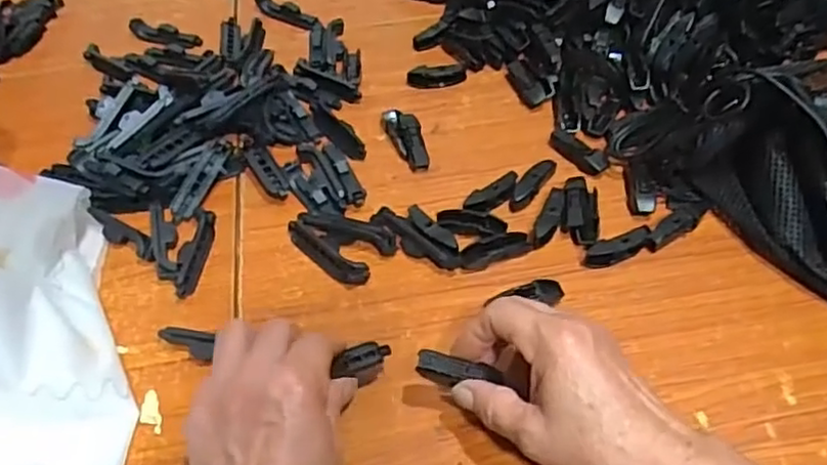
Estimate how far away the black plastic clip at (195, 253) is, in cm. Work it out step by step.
Edges: (210, 210), (177, 295)
Real size: about 6.6 cm
Apparent size = sqrt((210 - 177)^2 + (295 - 210)^2) = 91 px
Focal length: about 670 px
Distance from the camera = focal length * real size / apparent size = 670 * 6.6 / 91 = 48.6 cm
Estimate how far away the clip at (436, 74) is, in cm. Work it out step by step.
Edges: (406, 78), (467, 75)
Real size: about 5.4 cm
Apparent size = sqrt((467 - 406)^2 + (78 - 75)^2) = 61 px
Distance from the camera = focal length * real size / apparent size = 670 * 5.4 / 61 = 59.3 cm
